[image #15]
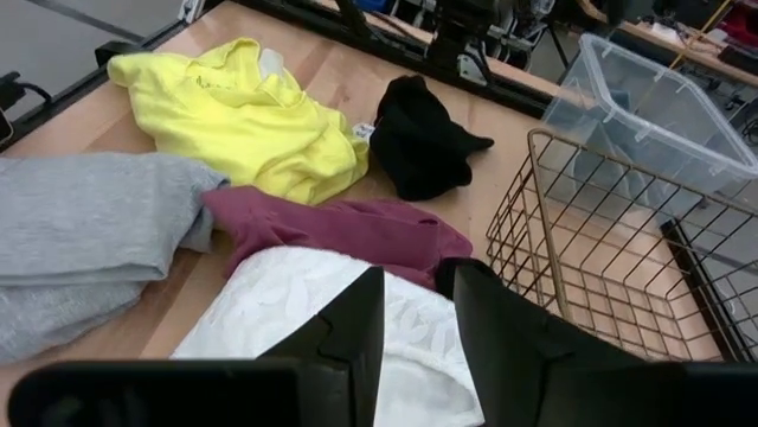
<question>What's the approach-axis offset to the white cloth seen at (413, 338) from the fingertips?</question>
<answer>10.1 centimeters ahead.</answer>
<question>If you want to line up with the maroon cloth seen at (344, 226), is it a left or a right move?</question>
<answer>Left, I think.</answer>
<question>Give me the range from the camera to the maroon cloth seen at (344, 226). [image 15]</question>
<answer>30.4 centimeters from the camera.</answer>
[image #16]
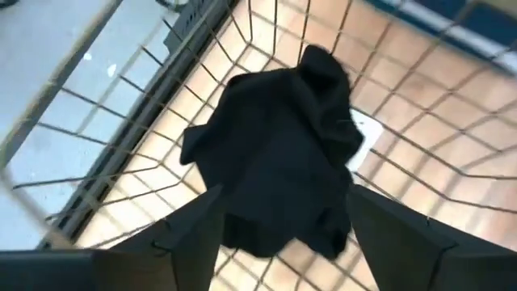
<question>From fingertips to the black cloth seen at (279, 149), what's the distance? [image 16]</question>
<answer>Looks like 7.4 centimeters.</answer>
